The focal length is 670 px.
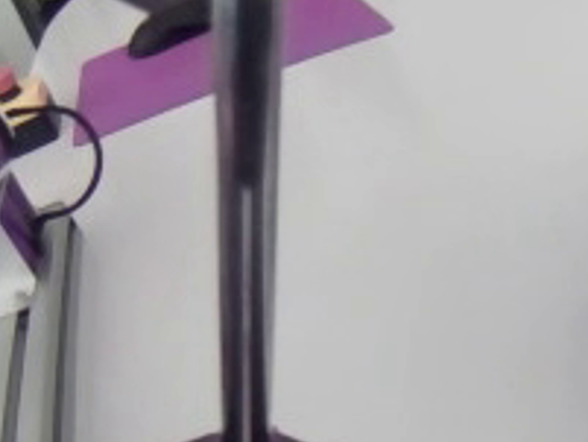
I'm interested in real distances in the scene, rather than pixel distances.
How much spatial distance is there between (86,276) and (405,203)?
23.9 cm

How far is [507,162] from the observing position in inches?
17.72

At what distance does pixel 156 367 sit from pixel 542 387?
0.222 m

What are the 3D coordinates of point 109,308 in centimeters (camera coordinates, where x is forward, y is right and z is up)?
(44.2, -12.6, -6.0)

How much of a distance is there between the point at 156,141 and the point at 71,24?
0.554 metres

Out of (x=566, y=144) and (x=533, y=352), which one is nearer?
(x=533, y=352)

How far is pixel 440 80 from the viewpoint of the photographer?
0.562m

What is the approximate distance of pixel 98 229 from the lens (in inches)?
20.57

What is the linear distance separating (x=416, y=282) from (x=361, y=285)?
3.4 centimetres

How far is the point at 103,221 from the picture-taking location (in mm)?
533

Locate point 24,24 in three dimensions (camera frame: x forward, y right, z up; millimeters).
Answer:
(2704, -1179, 893)

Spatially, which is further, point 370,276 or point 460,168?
point 460,168

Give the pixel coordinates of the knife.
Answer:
[235,130]

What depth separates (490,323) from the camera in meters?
0.348

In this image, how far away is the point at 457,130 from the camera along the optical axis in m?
0.497

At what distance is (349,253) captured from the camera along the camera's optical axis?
42.2 centimetres

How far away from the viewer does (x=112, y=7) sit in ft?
3.398
